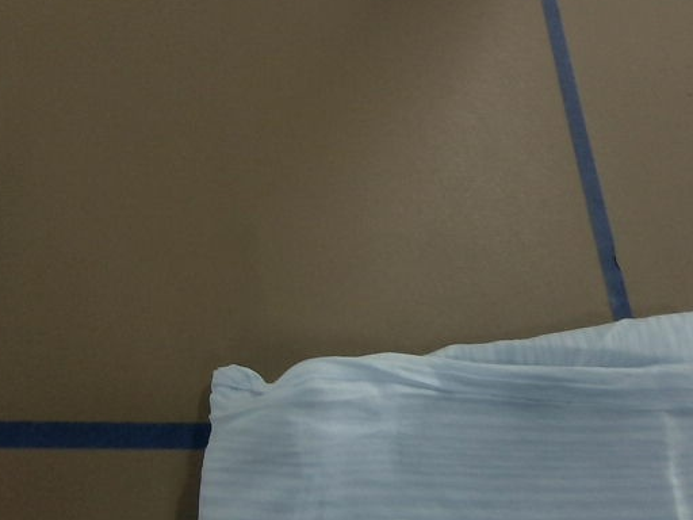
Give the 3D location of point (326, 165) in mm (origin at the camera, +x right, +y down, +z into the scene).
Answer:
(-10, -45, 302)

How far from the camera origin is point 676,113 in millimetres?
346

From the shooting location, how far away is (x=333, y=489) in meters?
0.229

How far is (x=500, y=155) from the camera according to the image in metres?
0.319

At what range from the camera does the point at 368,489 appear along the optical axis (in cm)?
23.5

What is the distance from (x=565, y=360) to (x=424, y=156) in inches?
4.60

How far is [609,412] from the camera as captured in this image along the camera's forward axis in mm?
263

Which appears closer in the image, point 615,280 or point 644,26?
point 615,280

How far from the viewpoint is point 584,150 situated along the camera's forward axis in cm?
32.7

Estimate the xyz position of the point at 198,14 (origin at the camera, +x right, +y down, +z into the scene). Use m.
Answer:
(-0.078, -0.130, 0.328)

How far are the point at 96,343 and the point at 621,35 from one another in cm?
32.5

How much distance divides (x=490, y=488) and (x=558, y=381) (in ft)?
0.167

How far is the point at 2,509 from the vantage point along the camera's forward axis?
0.741ft

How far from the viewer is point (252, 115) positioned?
1.010 ft

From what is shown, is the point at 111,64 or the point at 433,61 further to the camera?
the point at 433,61

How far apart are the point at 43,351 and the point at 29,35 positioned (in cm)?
16.4

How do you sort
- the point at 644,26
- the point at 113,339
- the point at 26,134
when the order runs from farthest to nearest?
the point at 644,26 → the point at 26,134 → the point at 113,339

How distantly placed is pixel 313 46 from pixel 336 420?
197 mm

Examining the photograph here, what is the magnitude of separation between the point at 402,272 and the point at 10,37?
227mm

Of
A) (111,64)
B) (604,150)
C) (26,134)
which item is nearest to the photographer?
(26,134)

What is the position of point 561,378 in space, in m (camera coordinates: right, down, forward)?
(0.087, 0.048, 0.260)

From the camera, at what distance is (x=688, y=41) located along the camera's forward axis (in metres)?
0.368

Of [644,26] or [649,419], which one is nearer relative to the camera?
[649,419]
